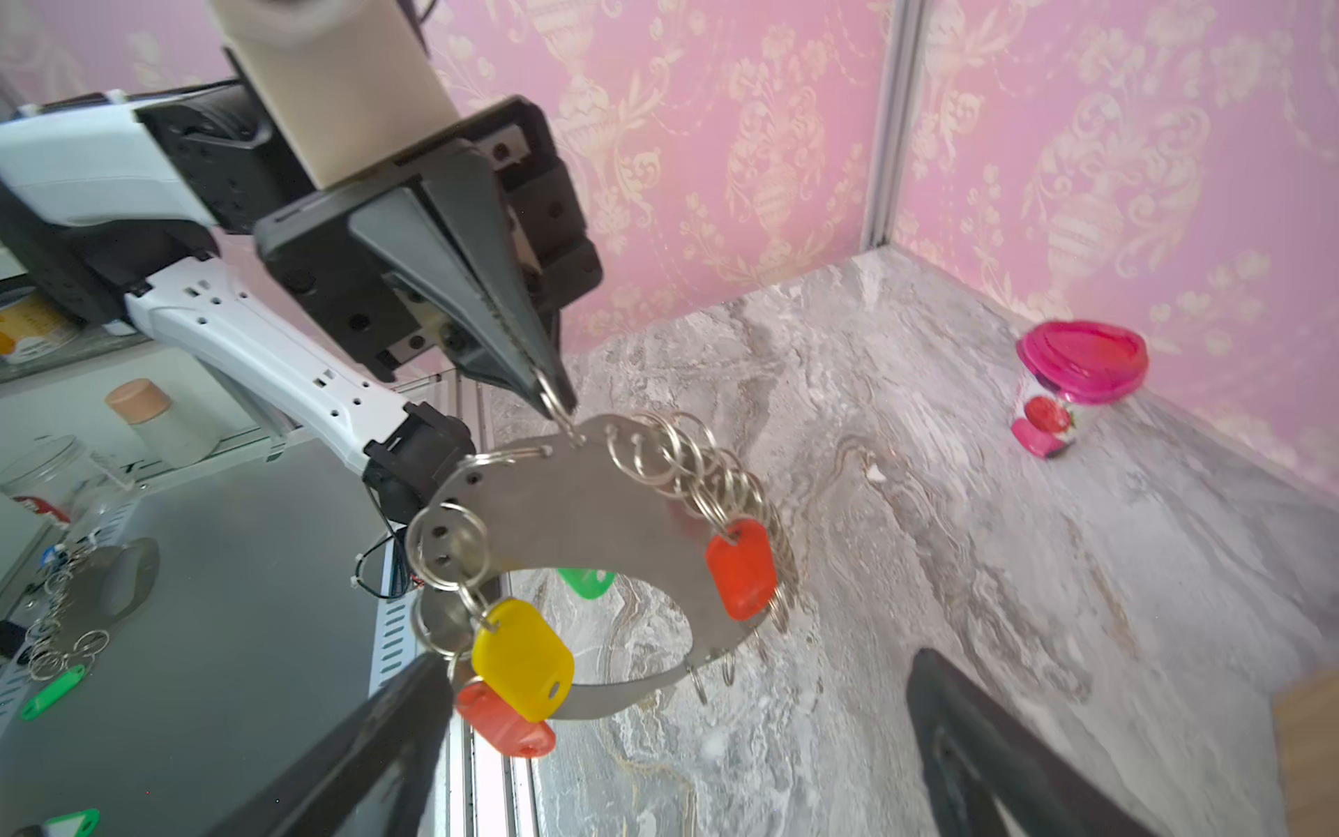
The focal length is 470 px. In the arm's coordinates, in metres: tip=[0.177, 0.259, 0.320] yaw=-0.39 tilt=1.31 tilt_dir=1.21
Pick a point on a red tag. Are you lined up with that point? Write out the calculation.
Red tag: pixel (741, 565)
Where the gripper would land if lowered straight down: below the image
Offset right in the image ~ 0.019 m
Offset up in the image ~ 0.043 m
Image right, in the arm's axes = (cos(yaw), sin(yaw)) = (cos(-0.39), sin(-0.39)) = (0.925, -0.380)
Image up, in the arm's axes = (-sin(yaw), cos(yaw)) = (0.380, 0.925)
Move = offset right * image right + offset up * image up = 0.019 * (0.925, -0.380) + 0.043 * (0.380, 0.925) = (0.034, 0.033) m
Goal = tip + move = (0.177, 0.259) + (0.034, 0.033) = (0.211, 0.292) m
Distance to move = sqrt(0.034**2 + 0.033**2) = 0.047 m
Lined up (within 0.02 m)? 0.047 >= 0.02, so no
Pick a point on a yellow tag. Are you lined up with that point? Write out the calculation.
Yellow tag: pixel (523, 658)
Where the gripper would land if lowered straight down: below the image
Offset right in the image ~ -0.047 m
Offset up in the image ~ 0.020 m
Image right, in the arm's axes = (cos(yaw), sin(yaw)) = (cos(-0.39), sin(-0.39)) = (0.925, -0.380)
Image up, in the arm's axes = (-sin(yaw), cos(yaw)) = (0.380, 0.925)
Move = offset right * image right + offset up * image up = -0.047 * (0.925, -0.380) + 0.020 * (0.380, 0.925) = (-0.036, 0.036) m
Goal = tip + move = (0.177, 0.259) + (-0.036, 0.036) = (0.141, 0.295) m
Distance to move = sqrt((-0.036)**2 + 0.036**2) = 0.051 m
Lined up (within 0.02 m)? 0.051 >= 0.02, so no
